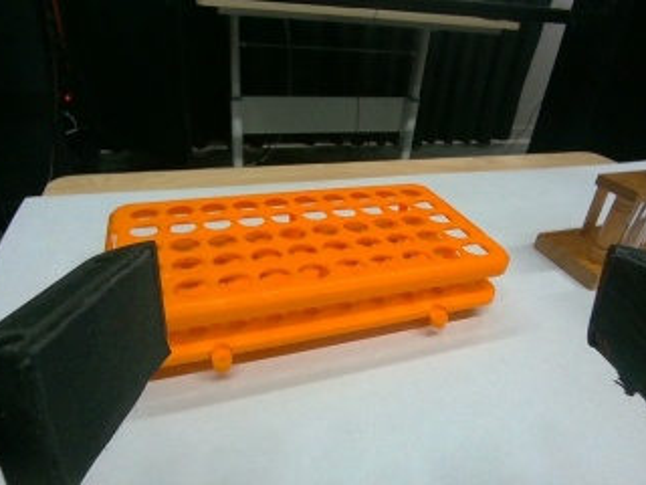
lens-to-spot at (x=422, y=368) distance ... 0.26 m
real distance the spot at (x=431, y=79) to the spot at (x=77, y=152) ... 1.74 m
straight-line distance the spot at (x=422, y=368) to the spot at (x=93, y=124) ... 1.98 m
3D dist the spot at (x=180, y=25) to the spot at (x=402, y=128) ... 0.98 m
